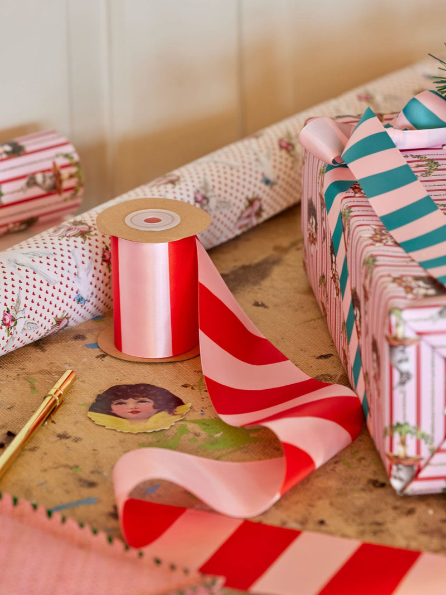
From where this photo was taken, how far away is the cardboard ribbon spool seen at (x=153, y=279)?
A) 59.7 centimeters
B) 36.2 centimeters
A)
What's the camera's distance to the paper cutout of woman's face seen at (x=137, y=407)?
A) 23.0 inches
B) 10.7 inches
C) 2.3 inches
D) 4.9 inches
A)
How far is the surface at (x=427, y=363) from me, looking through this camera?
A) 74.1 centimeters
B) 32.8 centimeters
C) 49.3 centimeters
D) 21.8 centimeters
C)
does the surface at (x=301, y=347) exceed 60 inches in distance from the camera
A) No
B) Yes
A)
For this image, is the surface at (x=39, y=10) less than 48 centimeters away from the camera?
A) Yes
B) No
B)
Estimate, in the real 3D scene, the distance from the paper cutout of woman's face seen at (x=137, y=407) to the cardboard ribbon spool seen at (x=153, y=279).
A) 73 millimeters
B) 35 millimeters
A)
